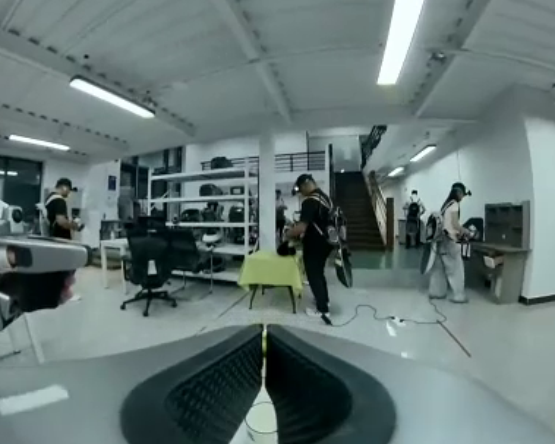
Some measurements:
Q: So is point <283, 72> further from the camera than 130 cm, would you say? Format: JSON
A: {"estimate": true}
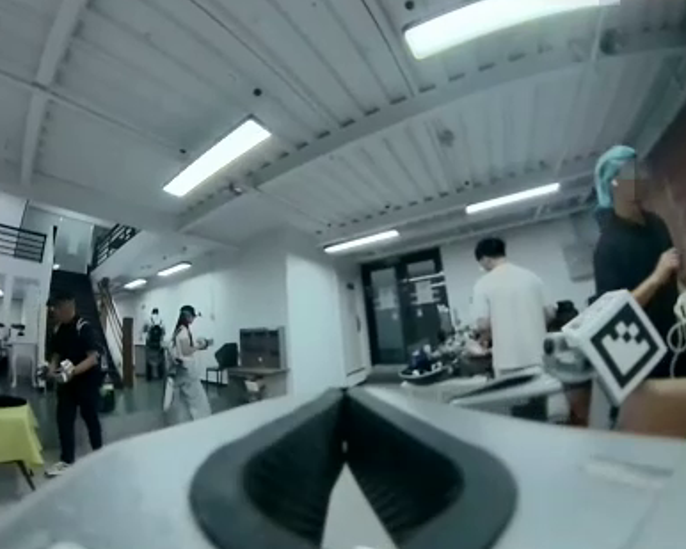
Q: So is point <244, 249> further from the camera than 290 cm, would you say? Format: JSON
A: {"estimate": true}
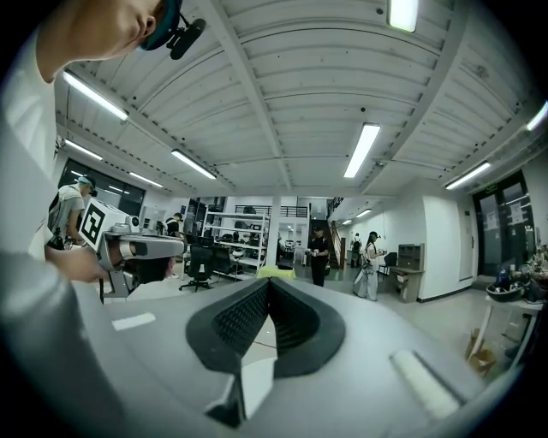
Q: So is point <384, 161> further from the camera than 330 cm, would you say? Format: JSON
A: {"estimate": false}
